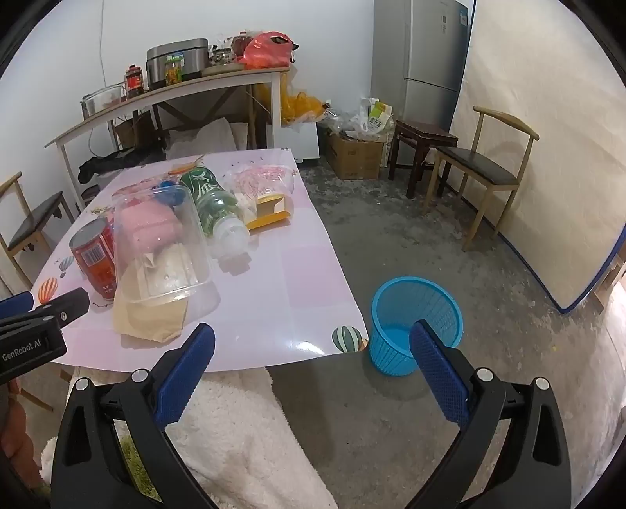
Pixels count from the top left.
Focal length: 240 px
Looking at point (163, 118) and point (234, 442), what sits nearer the lens is point (234, 442).
Relative to the camera, point (452, 75) sits at a depth of 120 cm.
The extra depth of point (173, 310) over point (421, 332) is 14 cm.
The scene depth at point (490, 259) is 100 cm.
